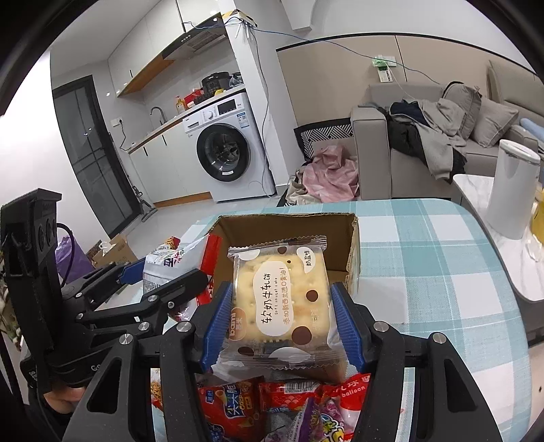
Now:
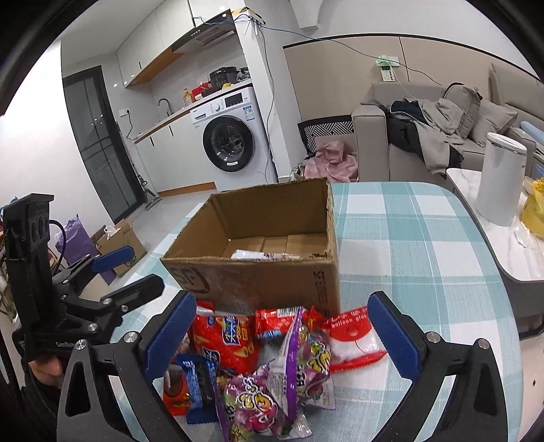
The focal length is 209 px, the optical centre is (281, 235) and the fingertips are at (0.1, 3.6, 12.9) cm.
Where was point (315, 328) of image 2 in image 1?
[325, 398]
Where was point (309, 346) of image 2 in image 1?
[321, 428]
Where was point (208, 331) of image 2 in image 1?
[209, 407]
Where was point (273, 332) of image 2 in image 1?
[280, 408]
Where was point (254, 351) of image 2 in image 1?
[260, 418]
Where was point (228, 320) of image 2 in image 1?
[229, 392]
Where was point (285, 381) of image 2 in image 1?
out of view
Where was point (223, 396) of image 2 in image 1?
out of view
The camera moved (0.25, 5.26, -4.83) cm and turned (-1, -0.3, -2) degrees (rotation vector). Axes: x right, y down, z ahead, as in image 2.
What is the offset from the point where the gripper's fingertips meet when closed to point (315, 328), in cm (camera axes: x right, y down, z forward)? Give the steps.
Match in image 1: (325, 398)
Lens distortion: too large to triangulate
Estimated depth ≈ 19.3 cm
Right of the camera ≈ 3.4 cm
Down from the camera ≈ 9.4 cm
From the fingertips = (right, down, depth) - fingertips = (3.4, 9.4, 19.3) - (0.1, 3.6, 12.9) = (3.3, 5.8, 6.4) cm
Would the fingertips close on that exact spot? no
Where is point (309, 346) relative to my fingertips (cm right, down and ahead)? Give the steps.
Match in image 1: (321, 428)
Lens distortion: too large to triangulate
Estimated depth ≈ 15.6 cm
Right of the camera ≈ 2.3 cm
Down from the camera ≈ 9.3 cm
From the fingertips = (right, down, depth) - fingertips = (2.3, 9.3, 15.6) - (0.1, 3.6, 12.9) = (2.2, 5.7, 2.7) cm
Would the fingertips close on that exact spot? no
